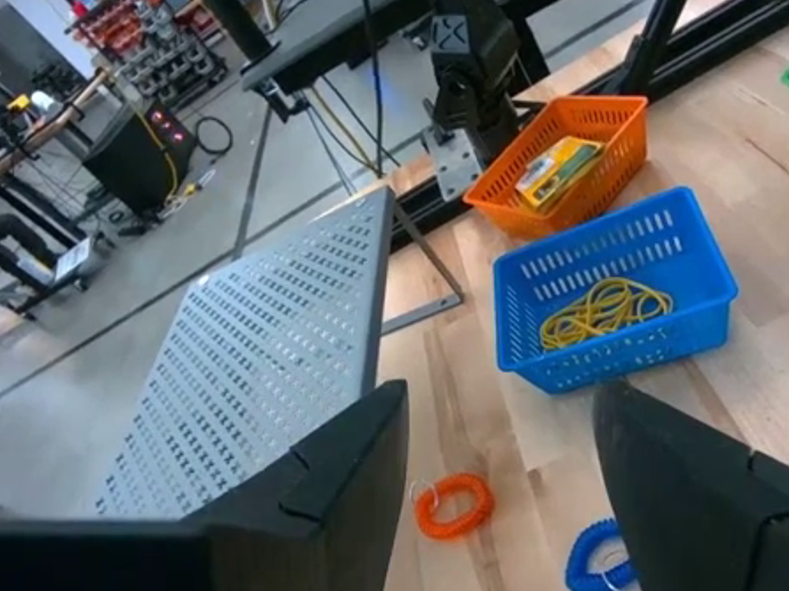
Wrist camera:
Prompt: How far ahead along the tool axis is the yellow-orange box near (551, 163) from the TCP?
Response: around 17.1 inches

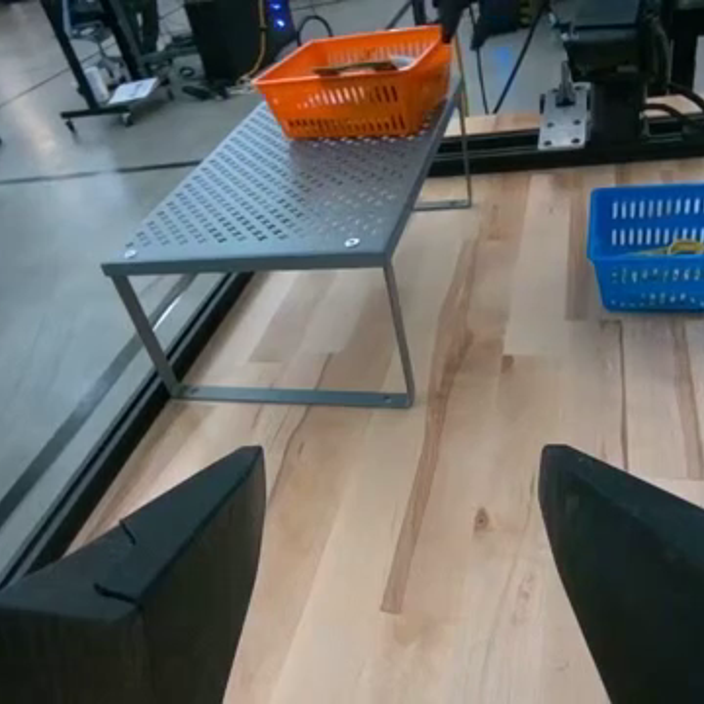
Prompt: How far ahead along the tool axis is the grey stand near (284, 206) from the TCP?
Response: around 14.8 inches

